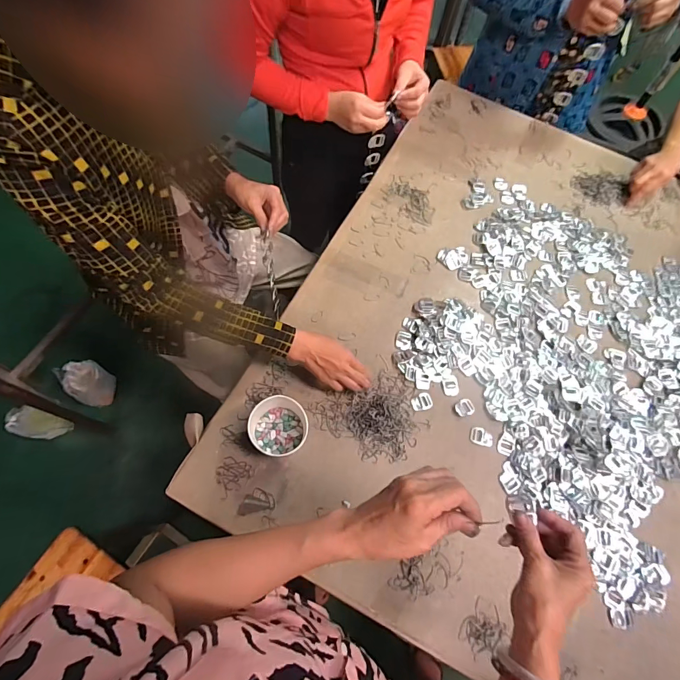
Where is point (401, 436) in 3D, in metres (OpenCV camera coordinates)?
(0.109, 0.174, 0.676)

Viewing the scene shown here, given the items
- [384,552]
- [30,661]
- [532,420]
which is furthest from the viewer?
[532,420]

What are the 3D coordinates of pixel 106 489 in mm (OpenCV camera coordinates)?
(-871, 561, 1372)

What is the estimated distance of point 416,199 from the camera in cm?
90.5

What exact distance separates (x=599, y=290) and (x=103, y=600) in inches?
38.46

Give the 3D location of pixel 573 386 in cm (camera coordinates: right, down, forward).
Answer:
(44.3, 9.1, 73.9)

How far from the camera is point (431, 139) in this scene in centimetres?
97.5

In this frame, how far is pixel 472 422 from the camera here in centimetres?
70.2

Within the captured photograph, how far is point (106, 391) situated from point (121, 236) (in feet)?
3.401

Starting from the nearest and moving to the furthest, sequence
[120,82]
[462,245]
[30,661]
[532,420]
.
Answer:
[30,661] < [120,82] < [532,420] < [462,245]

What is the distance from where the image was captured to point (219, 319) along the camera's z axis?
23.72 inches

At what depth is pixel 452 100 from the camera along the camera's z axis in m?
1.051

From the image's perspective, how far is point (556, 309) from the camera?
81.5cm

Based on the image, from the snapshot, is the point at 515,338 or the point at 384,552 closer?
the point at 384,552

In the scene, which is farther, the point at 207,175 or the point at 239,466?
the point at 207,175

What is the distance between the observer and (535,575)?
1.260 ft

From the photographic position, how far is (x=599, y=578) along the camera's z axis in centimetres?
61.5

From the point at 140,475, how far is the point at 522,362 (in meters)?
1.386

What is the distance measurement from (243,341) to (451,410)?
1.298 feet

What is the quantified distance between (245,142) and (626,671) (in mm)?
1804

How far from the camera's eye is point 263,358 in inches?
28.12

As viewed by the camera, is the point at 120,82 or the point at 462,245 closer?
the point at 120,82

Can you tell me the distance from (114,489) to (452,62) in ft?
6.413
